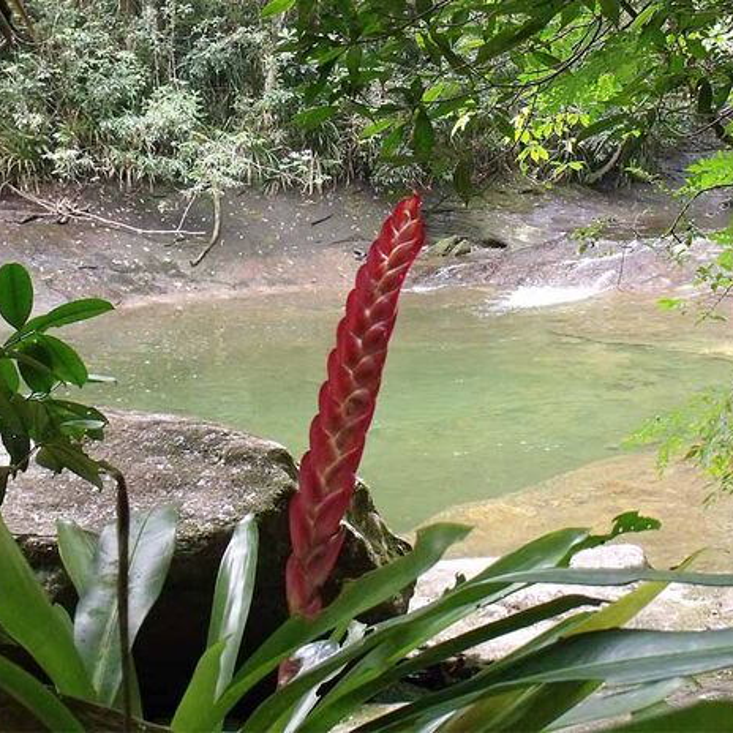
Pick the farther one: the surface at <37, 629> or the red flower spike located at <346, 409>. The surface at <37, 629>, I'd say.
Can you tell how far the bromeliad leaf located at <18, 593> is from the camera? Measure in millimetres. Maybe 968 mm.
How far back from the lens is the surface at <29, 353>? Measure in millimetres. Around 1334 mm.
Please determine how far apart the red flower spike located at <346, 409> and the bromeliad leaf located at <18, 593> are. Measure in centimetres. Roughly 30.8 cm in a straight line.
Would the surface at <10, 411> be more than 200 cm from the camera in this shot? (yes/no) no
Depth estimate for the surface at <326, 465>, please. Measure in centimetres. Approximately 85.2 cm.
